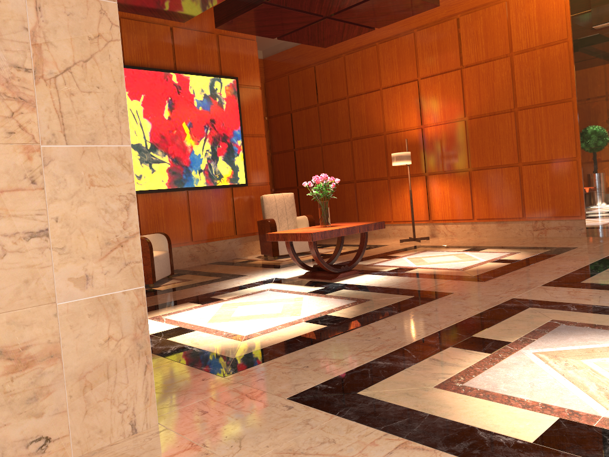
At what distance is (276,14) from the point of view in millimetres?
6866

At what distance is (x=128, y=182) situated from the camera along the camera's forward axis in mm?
2203

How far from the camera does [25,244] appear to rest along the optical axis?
192cm

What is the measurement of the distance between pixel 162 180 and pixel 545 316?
5466 millimetres

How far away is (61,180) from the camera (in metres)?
2.02

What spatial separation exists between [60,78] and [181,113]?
5771 millimetres

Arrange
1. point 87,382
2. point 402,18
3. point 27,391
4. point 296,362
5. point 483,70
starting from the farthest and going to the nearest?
point 483,70, point 402,18, point 296,362, point 87,382, point 27,391

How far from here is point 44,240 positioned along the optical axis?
6.45 feet

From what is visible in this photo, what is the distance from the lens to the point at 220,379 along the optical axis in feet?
9.01

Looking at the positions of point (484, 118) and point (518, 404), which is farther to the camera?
point (484, 118)

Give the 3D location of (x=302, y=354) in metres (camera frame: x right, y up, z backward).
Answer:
(-0.01, -0.85, -3.05)

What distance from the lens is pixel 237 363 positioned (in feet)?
9.81

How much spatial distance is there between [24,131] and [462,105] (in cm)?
738

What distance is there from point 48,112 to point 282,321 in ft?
7.88

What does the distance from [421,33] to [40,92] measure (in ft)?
25.4

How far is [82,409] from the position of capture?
2.04 meters

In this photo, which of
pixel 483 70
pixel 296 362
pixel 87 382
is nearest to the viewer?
pixel 87 382

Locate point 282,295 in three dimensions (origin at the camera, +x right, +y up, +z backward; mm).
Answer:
(-208, -821, -4920)

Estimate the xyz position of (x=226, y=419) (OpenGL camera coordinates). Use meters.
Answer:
(-0.33, -0.90, -2.24)

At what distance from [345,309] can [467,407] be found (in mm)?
1999

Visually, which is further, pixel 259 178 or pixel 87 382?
pixel 259 178

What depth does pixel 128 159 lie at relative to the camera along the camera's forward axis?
7.23 feet

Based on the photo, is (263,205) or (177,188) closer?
(177,188)
